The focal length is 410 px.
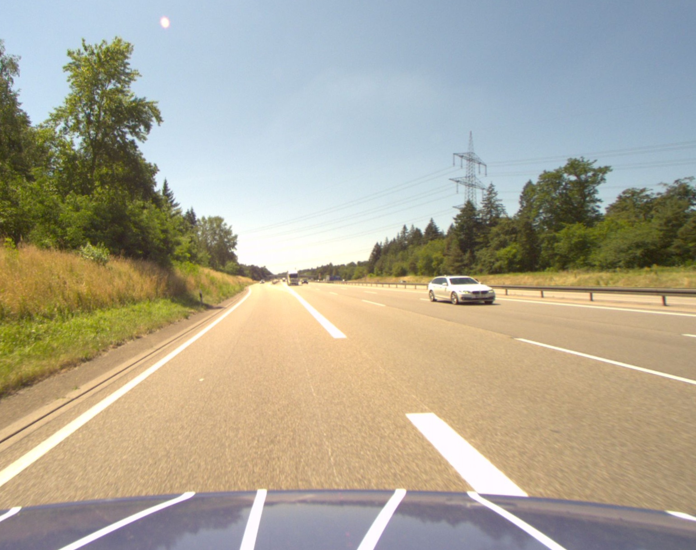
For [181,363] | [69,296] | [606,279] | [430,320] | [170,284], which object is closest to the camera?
[181,363]

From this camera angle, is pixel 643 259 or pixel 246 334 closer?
pixel 246 334

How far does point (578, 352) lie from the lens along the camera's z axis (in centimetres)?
947

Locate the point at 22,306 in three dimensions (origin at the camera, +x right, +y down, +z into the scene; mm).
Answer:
(-7671, 727, 8235)

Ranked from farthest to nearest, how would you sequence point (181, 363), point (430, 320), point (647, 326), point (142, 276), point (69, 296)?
point (142, 276)
point (430, 320)
point (647, 326)
point (69, 296)
point (181, 363)

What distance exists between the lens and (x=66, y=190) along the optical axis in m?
22.4

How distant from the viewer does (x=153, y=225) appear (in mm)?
28477

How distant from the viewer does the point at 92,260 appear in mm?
15160

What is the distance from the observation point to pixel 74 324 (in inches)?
367

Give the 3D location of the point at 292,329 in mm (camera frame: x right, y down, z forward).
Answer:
(-1952, 1786, 13273)

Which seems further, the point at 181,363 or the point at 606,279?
the point at 606,279

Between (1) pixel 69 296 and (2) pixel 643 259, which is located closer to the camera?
(1) pixel 69 296

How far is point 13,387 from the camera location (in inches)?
191

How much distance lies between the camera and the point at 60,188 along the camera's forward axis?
76.6 feet

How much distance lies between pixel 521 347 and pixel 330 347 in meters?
4.19

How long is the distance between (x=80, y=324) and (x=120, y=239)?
56.8 ft

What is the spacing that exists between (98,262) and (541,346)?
16.0 meters

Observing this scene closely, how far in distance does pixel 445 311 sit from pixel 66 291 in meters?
15.4

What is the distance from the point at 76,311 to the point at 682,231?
86.1 m

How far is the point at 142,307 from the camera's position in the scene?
14550 millimetres

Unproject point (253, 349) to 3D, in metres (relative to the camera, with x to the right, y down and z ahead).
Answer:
(-2.35, 1.77, 9.45)

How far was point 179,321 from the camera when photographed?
46.9 ft

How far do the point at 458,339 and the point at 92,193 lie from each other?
23.0 metres
